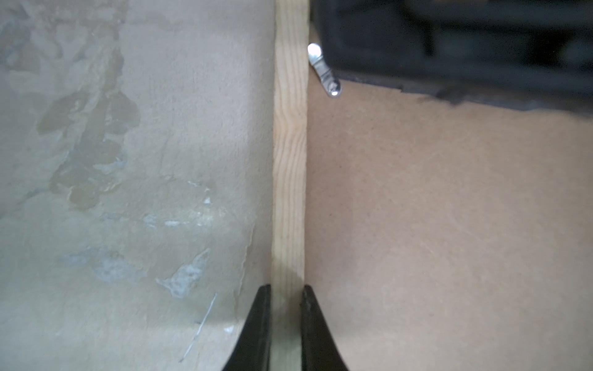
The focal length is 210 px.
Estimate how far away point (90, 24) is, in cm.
10.0
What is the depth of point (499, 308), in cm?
10.7
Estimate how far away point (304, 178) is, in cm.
9.5
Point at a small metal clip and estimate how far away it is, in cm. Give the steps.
Location: (330, 83)
Opposite edges: (309, 44), (337, 95)
Span in the image = sqrt((337 - 309)^2 + (95 - 44)^2) = 58 px
True span ≈ 2.6 cm
Depth = focal length * true span / span in the image = 210 * 2.6 / 58 = 9.4 cm
